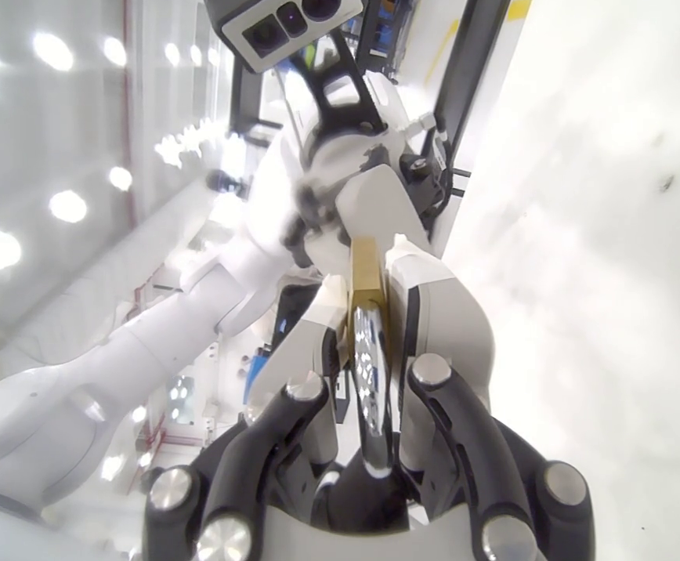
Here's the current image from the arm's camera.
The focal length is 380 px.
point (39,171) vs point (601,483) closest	point (601,483)
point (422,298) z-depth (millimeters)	93
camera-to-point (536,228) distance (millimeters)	339
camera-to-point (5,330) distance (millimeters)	3725
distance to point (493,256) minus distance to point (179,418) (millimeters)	-5303
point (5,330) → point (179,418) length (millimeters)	2648
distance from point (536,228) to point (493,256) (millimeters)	78
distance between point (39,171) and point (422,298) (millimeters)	4816
